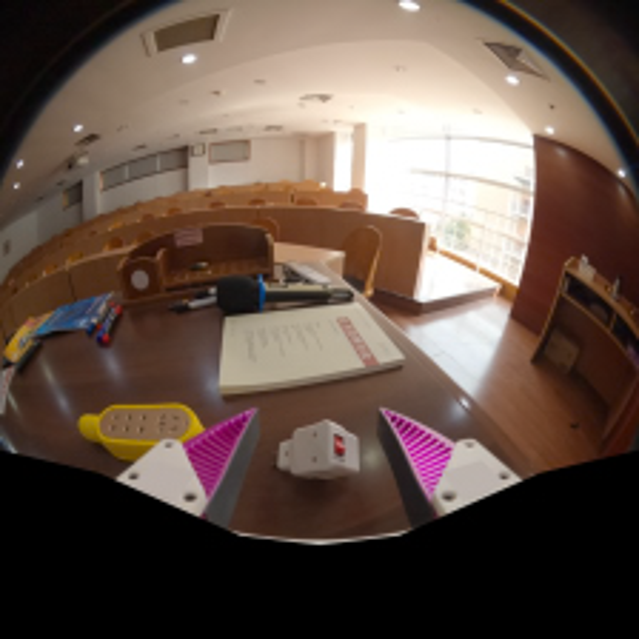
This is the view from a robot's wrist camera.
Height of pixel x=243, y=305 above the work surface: 2 centimetres.
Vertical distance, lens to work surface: 23 centimetres.
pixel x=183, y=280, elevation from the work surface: 3 centimetres.
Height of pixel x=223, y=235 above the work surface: 11 centimetres.
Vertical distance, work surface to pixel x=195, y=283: 2 centimetres.
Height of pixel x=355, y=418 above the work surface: 0 centimetres.
